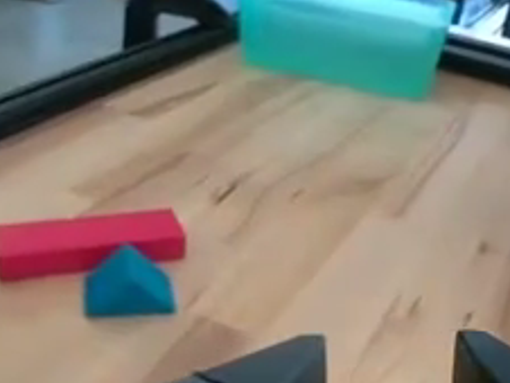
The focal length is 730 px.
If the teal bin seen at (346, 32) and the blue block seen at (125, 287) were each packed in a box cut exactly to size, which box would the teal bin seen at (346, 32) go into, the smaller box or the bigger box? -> the bigger box
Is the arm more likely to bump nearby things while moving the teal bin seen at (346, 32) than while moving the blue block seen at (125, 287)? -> yes
